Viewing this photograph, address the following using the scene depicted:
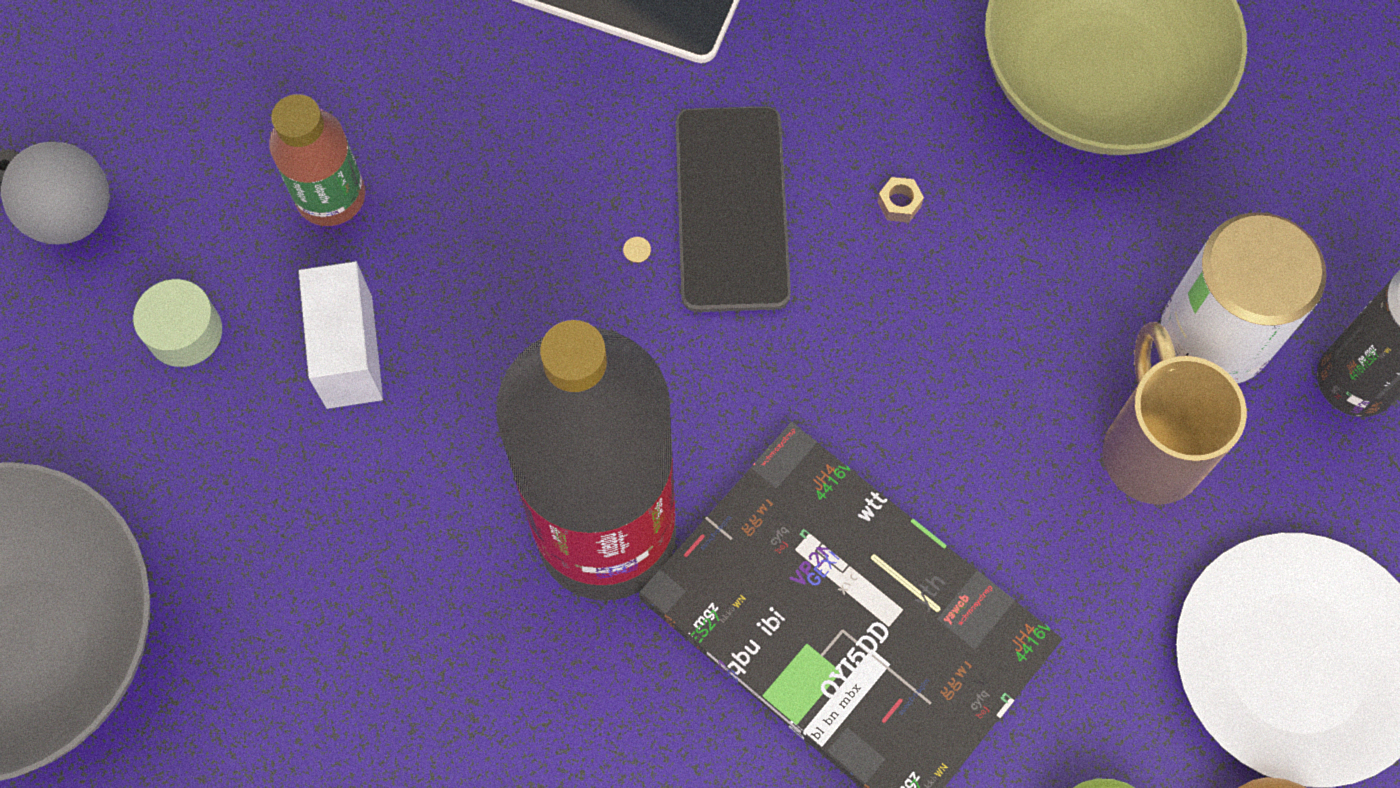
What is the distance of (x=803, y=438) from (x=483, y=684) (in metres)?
0.25

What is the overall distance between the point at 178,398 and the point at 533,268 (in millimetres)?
245

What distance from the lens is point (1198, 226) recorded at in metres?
1.18

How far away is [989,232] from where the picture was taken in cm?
117.9

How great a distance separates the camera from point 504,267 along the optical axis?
1169mm

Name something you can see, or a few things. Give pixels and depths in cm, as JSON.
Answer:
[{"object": "coin", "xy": [637, 249], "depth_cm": 117.2}, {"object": "bottle", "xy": [315, 161], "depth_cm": 110.5}]

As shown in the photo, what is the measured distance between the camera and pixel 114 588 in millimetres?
1077

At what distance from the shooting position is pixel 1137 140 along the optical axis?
46.60 inches

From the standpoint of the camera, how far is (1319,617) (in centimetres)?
108.4

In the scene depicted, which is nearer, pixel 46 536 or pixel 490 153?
pixel 46 536

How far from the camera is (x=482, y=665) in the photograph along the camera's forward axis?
107.7 cm

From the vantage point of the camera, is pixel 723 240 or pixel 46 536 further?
pixel 723 240

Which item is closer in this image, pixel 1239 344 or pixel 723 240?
pixel 1239 344

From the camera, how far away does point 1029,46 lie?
47.96 inches

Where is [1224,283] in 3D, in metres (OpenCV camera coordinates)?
(0.312, -0.066, 1.046)

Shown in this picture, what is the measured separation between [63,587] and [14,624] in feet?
0.12

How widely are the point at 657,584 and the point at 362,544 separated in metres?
0.19

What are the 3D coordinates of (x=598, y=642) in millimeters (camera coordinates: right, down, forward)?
(-62, 153, 1082)
